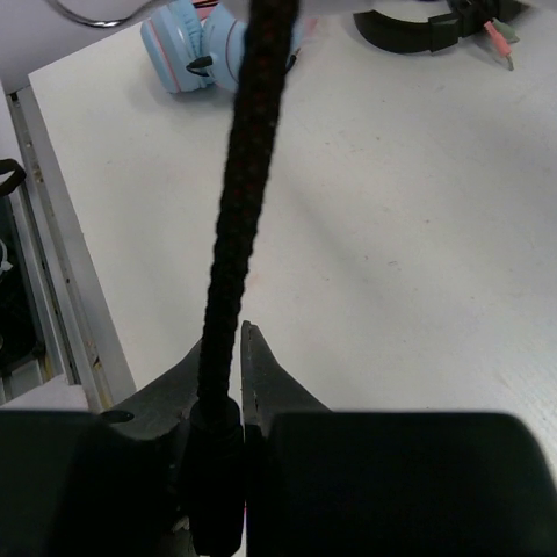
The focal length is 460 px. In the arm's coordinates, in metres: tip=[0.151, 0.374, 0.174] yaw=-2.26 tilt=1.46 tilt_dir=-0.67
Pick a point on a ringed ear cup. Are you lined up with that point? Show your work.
Ringed ear cup: at (172, 31)
Where the gripper would land if it went straight down: (290, 448)
Error right in the picture ≈ -0.080 m
Error up in the picture ≈ 0.338 m
Picture right, in the arm's axes = (cos(yaw), sin(yaw)) = (cos(-2.26), sin(-2.26)) = (-0.636, -0.772)
Picture up, in the arm's axes = (-sin(yaw), cos(yaw)) = (0.772, -0.636)
Move = error right × picture right + error up × picture up = -0.080 × (-0.636, -0.772) + 0.338 × (0.772, -0.636) = (0.312, -0.153) m
New position = tip + move = (0.151, 0.374) + (0.312, -0.153) = (0.463, 0.221) m
Length of the move = √(0.312² + (-0.153)²) = 0.347 m
Lined up (within 0.02 m)? 0.347 ≥ 0.02, so no
